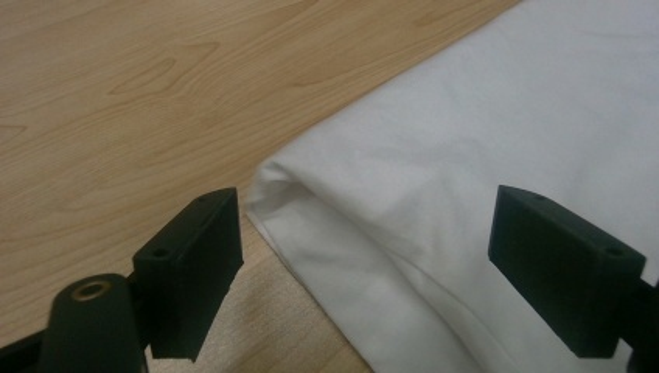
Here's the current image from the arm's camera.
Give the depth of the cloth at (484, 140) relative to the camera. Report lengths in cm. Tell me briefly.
16.6 centimeters or so.
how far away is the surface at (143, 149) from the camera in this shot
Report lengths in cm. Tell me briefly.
The surface at (143, 149) sits about 15.3 centimeters away.
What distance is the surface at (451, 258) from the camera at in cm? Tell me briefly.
Depth: 13.4 centimeters.
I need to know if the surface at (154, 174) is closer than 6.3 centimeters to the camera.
No
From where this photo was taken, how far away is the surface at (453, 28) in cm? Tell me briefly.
About 20.8 centimeters.
